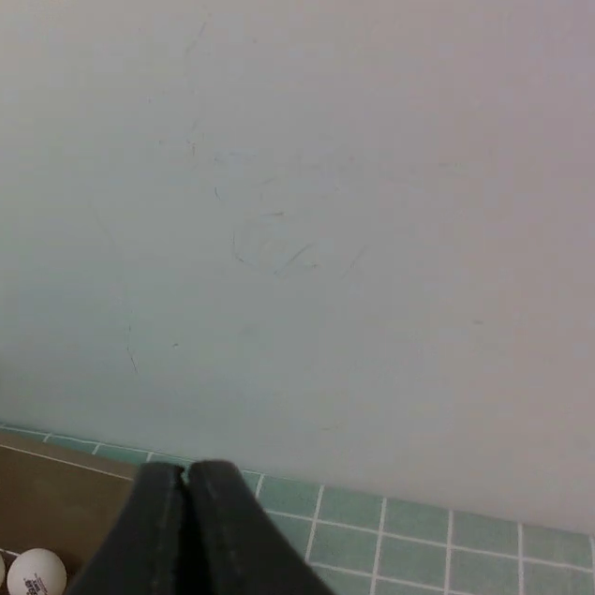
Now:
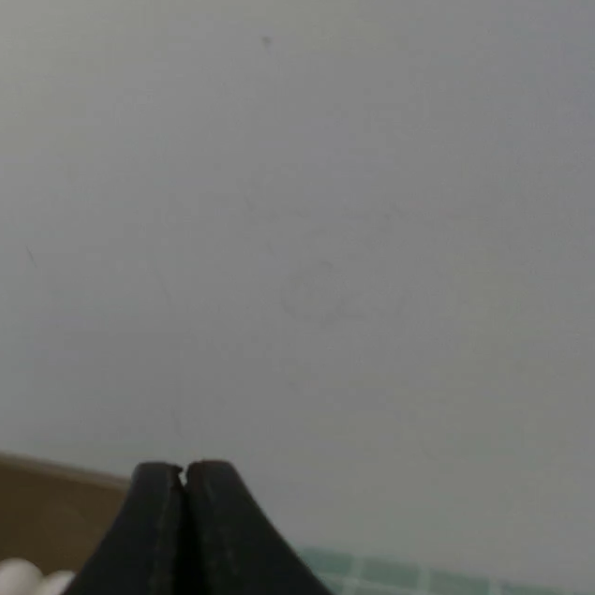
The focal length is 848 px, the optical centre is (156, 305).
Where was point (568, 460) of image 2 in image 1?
[530, 416]
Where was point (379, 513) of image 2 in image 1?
[342, 452]
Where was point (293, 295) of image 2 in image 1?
[256, 257]
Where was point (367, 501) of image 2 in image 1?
[331, 442]
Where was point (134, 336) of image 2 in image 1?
[87, 288]
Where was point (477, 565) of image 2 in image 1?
[434, 497]
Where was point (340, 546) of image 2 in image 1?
[304, 477]
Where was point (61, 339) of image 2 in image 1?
[9, 287]
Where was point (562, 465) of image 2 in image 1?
[524, 420]
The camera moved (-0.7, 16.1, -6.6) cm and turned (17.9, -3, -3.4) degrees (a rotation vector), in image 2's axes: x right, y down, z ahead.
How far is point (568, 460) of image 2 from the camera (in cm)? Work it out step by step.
In image 1: (530, 416)
Lens distortion: small
With the camera's turn undone = (530, 416) rotated by (-17.9, 3, 3.4) degrees = (610, 742)
Shift in y = 742 - 460 = 282 px
Pixels from centre = 742 - 305 = 437 px
Depth = (focal length * move down - pixels from centre * move ahead) / shift = (848 * 16.1 - 437 * (-6.6)) / 282 = (13652.8 - (-2884.2)) / 282 = 16537 / 282 = 58.6 cm
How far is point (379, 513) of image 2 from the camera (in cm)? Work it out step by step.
In image 1: (342, 452)
Lens distortion: small
With the camera's turn undone = (342, 452) rotated by (-17.9, 3, 3.4) degrees = (395, 770)
Shift in y = 770 - 513 = 257 px
Pixels from centre = 770 - 305 = 465 px
Depth = (focal length * move down - pixels from centre * move ahead) / shift = (848 * 16.1 - 465 * (-6.6)) / 257 = (13652.8 - (-3069)) / 257 = 16721.8 / 257 = 65.1 cm
